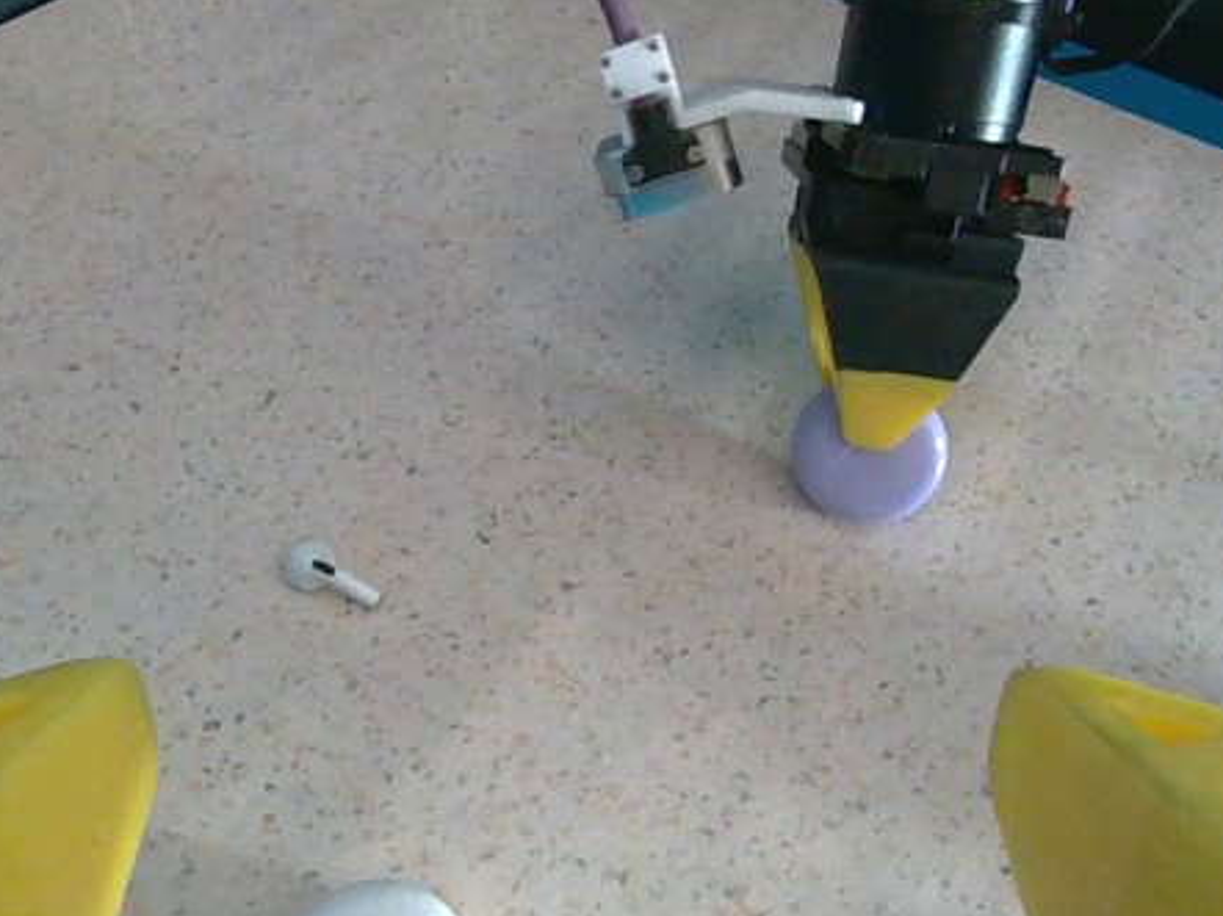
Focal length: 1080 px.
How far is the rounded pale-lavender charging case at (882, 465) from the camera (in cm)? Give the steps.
True span ≈ 4.8 cm
Endpoints: (793, 444), (941, 479)
Span in pixels = sqrt((941 - 793)^2 + (479 - 444)^2) = 152 px
Depth = focal length * true span / span in pixels = 1080 * 4.8 / 152 = 34.1 cm
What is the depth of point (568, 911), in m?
0.276
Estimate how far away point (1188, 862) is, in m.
0.065
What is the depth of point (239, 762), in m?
0.298
